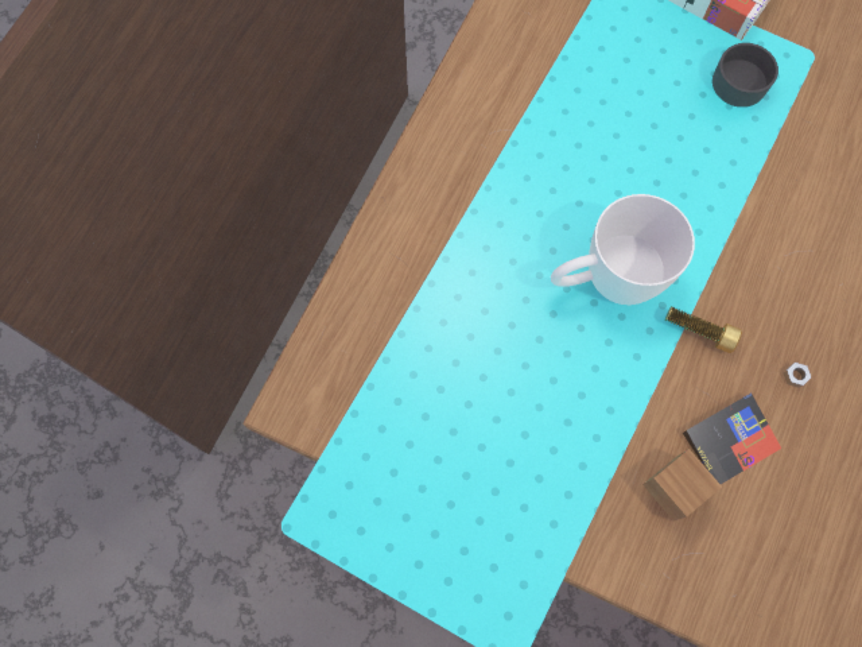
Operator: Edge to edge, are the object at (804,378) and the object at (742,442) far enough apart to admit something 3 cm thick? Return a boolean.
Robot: true
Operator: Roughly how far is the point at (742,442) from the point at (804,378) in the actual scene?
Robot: 9 cm
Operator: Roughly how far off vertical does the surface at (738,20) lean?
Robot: 1°
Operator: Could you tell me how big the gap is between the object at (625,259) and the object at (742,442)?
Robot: 12 cm
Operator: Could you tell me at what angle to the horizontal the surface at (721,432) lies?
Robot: 14°
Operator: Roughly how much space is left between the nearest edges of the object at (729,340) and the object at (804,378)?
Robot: 5 cm
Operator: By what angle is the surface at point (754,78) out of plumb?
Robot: 90°
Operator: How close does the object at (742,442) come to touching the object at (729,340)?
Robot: 4 cm
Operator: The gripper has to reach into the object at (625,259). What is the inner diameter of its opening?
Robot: 8 cm
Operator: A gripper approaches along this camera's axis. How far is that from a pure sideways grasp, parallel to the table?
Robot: 72°
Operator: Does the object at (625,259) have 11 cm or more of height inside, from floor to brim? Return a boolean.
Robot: false
